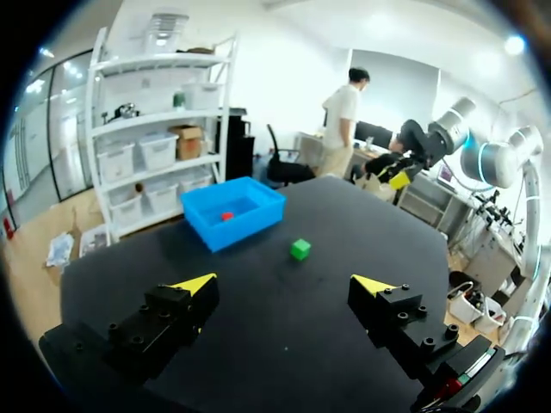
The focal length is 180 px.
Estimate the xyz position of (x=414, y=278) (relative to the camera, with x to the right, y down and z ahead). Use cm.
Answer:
(35.1, 18.1, 36.8)

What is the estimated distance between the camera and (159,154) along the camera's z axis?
1.04 meters

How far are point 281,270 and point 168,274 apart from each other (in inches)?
9.14

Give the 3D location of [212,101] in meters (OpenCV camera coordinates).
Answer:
(-0.569, -0.878, 1.183)

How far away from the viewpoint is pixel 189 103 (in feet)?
3.59

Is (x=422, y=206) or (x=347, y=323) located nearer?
(x=347, y=323)

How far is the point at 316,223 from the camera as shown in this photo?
53.1 centimetres

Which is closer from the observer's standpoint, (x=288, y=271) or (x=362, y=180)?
(x=288, y=271)

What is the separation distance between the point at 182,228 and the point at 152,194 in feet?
3.62

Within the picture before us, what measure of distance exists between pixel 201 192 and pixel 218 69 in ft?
5.82

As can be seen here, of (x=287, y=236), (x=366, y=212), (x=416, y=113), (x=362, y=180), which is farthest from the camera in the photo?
(x=416, y=113)

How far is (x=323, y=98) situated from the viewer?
9.066ft

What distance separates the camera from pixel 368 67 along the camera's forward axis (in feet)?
7.53

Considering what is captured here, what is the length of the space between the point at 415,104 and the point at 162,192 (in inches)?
144.00

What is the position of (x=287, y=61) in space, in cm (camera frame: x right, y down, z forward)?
(5.4, -210.8, 192.8)

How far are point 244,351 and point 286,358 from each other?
2.44 inches

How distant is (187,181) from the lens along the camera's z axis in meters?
1.40

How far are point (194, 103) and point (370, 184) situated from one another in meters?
1.76

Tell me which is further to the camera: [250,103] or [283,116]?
[283,116]

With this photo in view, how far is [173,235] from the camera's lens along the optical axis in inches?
15.10

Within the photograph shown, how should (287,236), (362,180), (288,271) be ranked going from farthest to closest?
(362,180) > (287,236) > (288,271)

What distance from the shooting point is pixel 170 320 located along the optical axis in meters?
0.06

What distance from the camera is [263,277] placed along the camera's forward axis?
335 mm
